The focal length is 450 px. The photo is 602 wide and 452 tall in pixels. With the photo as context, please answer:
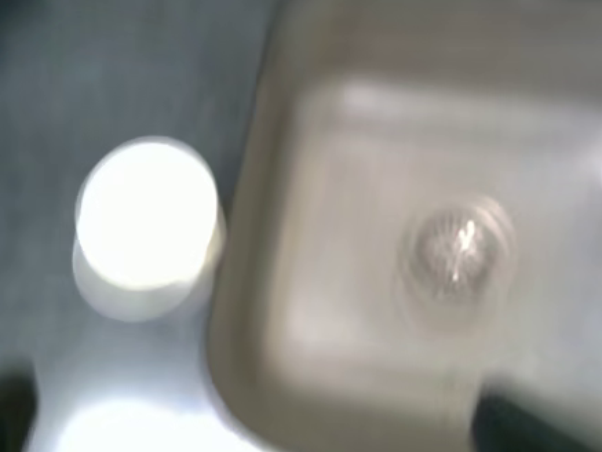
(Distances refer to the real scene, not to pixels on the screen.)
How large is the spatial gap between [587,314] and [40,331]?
0.409 m

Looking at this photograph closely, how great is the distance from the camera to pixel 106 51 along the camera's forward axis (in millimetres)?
414

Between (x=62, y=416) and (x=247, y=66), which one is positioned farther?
(x=247, y=66)

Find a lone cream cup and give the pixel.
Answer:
(146, 222)

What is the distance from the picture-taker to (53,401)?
301 millimetres

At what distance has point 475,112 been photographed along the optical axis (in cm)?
40.4

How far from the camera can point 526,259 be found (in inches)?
14.57

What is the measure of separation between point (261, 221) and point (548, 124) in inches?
10.03

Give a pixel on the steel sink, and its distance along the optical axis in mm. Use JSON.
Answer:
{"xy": [270, 150], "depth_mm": 394}

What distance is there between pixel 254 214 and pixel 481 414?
11.47 inches

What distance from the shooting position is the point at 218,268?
1.099ft

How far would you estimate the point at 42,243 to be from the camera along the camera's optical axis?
0.344 meters

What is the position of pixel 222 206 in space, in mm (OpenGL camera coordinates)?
(-63, 16, -356)

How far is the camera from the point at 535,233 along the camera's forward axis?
1.240 feet

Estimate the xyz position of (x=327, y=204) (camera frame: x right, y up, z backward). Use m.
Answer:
(0.021, 0.018, -0.388)

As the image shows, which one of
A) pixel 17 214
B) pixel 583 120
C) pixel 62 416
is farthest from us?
pixel 583 120

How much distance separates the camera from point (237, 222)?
0.358m

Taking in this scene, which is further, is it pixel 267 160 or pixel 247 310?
pixel 267 160

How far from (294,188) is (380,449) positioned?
214mm
